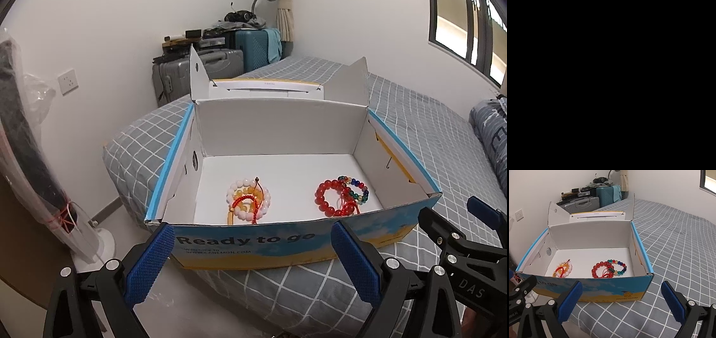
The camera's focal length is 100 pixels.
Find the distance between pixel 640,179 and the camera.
0.996 m
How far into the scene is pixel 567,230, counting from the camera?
0.344 m
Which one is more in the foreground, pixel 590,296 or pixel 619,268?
Pixel 590,296
